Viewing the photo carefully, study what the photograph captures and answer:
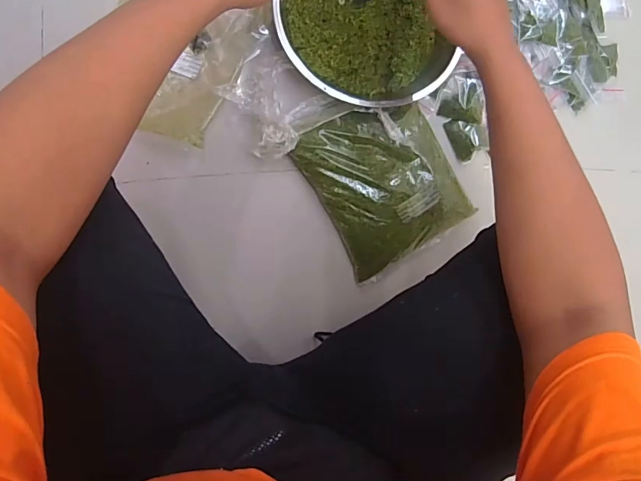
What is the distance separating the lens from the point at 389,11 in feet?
1.784

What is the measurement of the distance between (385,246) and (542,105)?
0.975 ft

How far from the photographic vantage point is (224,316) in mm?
627

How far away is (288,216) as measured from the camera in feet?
2.041

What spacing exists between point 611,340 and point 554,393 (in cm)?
5.8

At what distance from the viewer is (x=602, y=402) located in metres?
0.246

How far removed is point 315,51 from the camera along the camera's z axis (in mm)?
529

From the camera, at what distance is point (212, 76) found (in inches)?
21.36

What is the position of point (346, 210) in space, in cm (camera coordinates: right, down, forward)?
(3.2, -3.7, 58.3)

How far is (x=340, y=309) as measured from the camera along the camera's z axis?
651 mm

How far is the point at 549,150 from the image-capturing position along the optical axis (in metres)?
0.330

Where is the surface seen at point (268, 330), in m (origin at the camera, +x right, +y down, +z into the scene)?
(-0.070, 0.123, 0.639)

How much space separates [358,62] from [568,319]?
383 millimetres

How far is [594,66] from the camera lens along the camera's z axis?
2.027ft

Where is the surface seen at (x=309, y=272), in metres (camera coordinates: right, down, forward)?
(-0.014, 0.044, 0.639)
